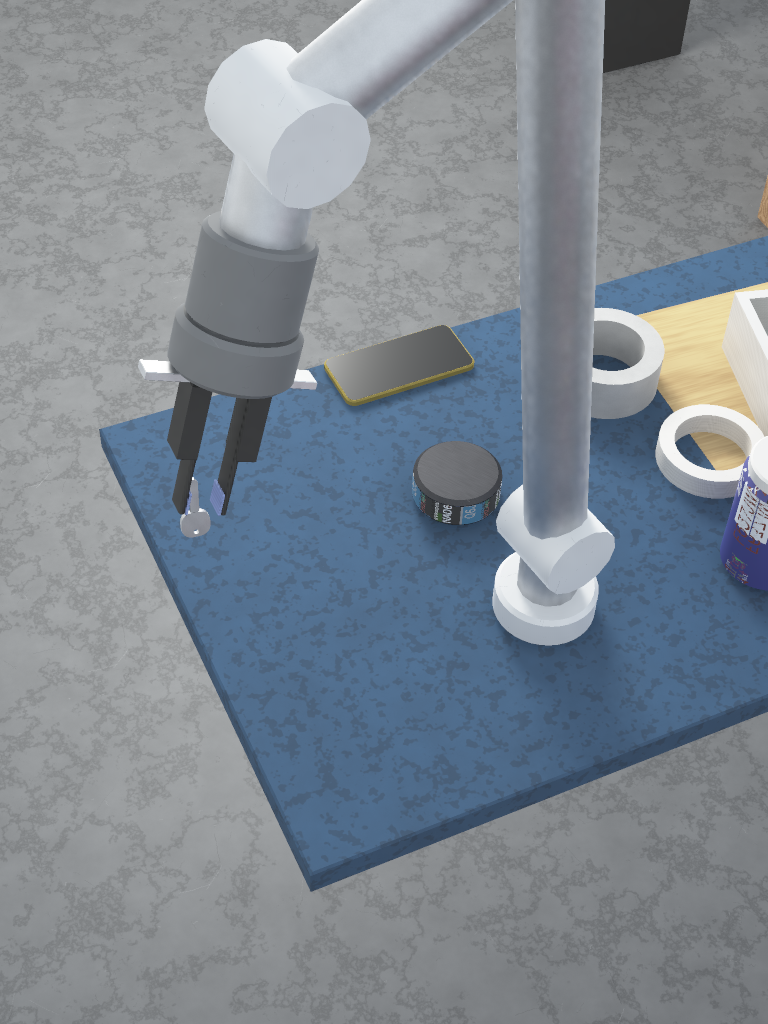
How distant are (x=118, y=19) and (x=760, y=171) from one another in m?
1.425

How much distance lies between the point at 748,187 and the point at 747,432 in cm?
172.0

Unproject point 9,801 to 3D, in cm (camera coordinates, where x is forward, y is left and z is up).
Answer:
(219.4, 51.3, -39.6)

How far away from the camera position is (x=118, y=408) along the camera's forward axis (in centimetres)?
270.6

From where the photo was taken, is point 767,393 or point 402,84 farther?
point 767,393

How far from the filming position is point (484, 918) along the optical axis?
6.879 ft

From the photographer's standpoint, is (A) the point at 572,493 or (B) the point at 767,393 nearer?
(A) the point at 572,493

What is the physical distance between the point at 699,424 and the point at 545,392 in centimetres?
44.7

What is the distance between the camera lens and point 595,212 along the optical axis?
1.082m

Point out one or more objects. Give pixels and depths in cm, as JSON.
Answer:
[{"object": "key", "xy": [195, 516], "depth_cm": 109.5}, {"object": "phone", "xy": [398, 365], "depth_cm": 165.6}]

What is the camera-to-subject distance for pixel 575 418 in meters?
1.229

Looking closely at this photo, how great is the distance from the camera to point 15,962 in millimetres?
2038

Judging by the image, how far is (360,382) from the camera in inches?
64.46

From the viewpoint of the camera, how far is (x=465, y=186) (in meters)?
3.144

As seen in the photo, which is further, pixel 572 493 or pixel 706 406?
pixel 706 406

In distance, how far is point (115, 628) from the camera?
2396 mm

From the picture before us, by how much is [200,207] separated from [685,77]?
1107mm

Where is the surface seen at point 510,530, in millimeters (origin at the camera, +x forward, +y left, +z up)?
(1377, -109, -16)
